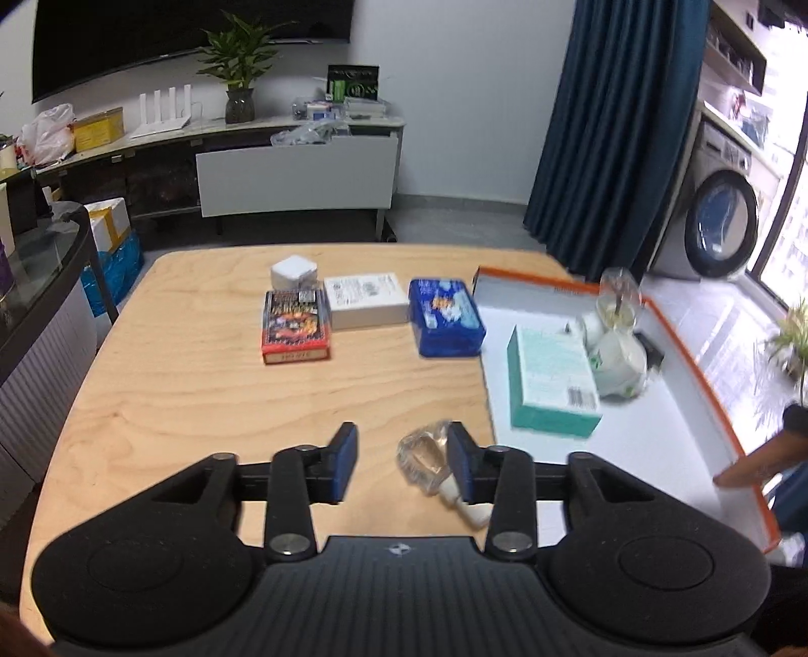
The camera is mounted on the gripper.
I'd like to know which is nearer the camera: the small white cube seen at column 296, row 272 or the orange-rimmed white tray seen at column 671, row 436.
orange-rimmed white tray
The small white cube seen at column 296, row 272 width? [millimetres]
50
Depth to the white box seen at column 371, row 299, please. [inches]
14.0
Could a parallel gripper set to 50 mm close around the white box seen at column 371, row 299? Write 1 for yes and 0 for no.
0
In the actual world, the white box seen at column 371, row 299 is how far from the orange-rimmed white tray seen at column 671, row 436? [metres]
0.325
